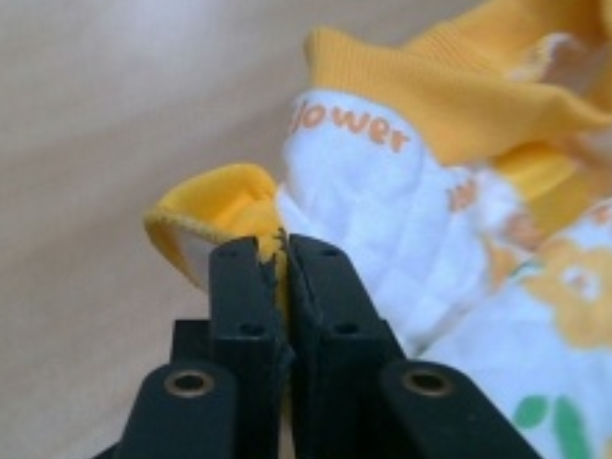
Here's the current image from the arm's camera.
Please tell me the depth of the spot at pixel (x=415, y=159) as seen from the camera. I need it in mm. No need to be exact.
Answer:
125
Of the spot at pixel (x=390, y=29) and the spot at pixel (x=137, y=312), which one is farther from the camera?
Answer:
spot at pixel (x=390, y=29)
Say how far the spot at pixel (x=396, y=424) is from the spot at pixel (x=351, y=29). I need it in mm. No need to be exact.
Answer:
208
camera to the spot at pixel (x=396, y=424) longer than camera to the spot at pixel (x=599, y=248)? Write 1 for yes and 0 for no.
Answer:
0
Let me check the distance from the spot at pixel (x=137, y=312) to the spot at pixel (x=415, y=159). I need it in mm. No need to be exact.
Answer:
88
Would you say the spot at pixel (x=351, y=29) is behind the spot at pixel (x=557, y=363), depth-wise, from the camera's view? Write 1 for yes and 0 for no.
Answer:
1
